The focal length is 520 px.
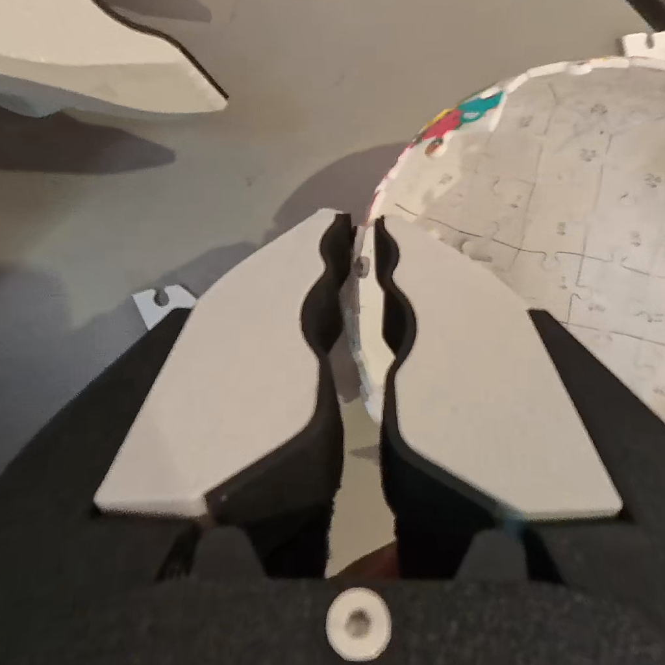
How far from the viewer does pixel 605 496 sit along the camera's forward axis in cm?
6.6

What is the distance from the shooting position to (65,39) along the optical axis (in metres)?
0.11

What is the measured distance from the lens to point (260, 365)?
8.4cm

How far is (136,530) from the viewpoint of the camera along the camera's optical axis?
66 mm

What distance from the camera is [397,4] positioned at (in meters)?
0.20

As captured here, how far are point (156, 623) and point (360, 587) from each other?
0.02m

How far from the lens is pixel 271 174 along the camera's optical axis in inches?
7.89

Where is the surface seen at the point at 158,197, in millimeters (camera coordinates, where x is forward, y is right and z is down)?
(196, -65, -54)

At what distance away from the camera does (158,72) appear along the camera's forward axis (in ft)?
0.40

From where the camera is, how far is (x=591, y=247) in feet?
0.59

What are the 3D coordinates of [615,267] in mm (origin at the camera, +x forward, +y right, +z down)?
(178, 101, -25)

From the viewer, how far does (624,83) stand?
121 millimetres

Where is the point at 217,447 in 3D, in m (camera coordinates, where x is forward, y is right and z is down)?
(0.073, -0.015, 0.014)
